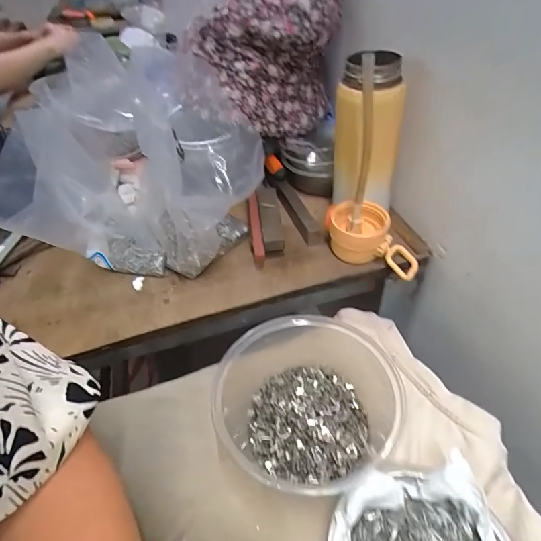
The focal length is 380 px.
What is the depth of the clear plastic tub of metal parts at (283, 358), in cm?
32.0
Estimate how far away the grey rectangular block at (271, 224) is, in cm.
48.2
